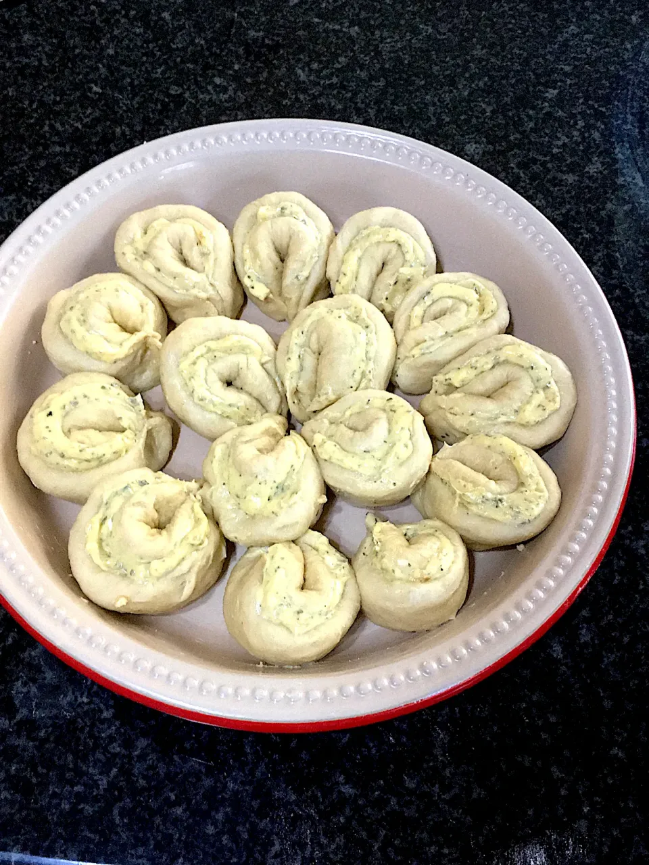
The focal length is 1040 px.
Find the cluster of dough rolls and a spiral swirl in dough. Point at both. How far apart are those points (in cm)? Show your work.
Cluster of dough rolls: at (259, 404), depth: about 46.3 cm
Spiral swirl in dough: at (145, 543), depth: about 41.2 cm
Offset in the image plane: about 7.0 cm
Depth offset = 46.3 - 41.2 = 5.1 cm
Distance = sqrt(offset in the image plane^2 + depth offset^2) = sqrt(7.0^2 + 5.1^2) = 8.7 cm
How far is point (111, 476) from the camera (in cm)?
43.4
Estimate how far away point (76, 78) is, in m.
0.57
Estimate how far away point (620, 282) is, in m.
0.52
